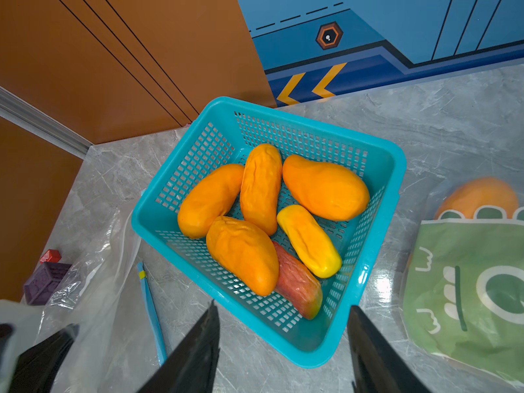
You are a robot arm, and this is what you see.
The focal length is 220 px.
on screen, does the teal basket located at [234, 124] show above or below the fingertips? above
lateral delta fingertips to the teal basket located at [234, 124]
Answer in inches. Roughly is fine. 4 inches to the left
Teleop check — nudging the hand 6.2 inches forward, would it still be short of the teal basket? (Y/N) Y
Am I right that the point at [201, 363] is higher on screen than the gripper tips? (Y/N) N
